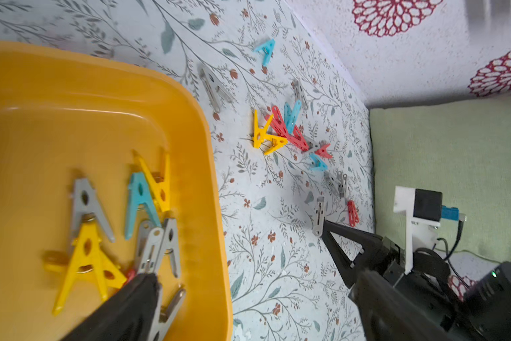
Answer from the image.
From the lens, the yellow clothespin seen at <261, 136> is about 33.4 cm away.
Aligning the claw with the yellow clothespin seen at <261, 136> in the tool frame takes 0.1 cm to the left and 3.4 cm down.
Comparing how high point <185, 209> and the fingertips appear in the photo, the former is higher.
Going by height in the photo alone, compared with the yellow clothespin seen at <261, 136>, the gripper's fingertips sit lower.
